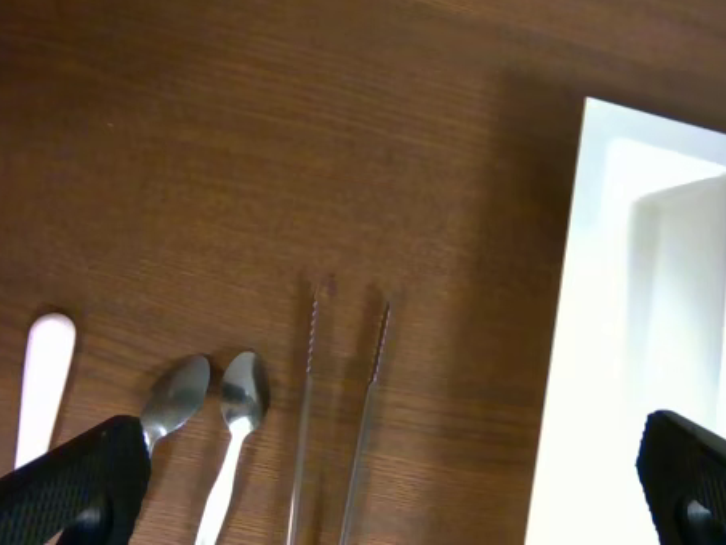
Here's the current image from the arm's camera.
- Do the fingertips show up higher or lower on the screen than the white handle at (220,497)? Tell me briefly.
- The fingertips are higher in the frame.
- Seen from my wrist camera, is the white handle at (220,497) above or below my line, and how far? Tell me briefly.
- That's 15.7 cm down, gripper frame.
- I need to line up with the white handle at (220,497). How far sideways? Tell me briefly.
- 9.1 cm to the left, approximately.
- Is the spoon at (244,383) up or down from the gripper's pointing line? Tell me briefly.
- Move the gripper down.
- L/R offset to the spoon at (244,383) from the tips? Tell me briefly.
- Around 8.1 cm to the left.
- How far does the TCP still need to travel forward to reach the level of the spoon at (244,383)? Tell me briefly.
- 14.8 cm or so.
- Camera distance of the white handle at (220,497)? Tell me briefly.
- It's about 26.7 cm away.
